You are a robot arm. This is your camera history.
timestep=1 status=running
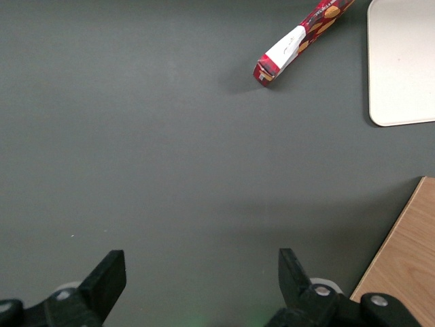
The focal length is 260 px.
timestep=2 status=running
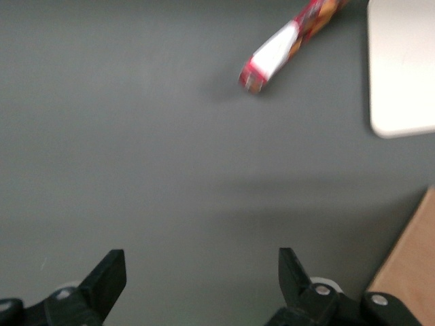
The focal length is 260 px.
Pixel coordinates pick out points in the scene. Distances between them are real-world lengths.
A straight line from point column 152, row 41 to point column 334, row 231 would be 52.2cm long.
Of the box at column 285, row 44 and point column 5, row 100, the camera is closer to the box at column 285, row 44.
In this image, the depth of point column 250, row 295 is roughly 57.9cm.
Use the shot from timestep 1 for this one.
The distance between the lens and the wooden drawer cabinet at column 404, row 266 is 54.2cm.
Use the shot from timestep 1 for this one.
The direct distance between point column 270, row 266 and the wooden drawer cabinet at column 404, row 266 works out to 27.9cm.
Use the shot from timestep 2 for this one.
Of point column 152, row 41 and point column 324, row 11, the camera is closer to point column 324, row 11.
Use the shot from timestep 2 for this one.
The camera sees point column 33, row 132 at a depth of 51.1cm.
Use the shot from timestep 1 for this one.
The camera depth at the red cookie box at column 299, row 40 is 47.2cm.
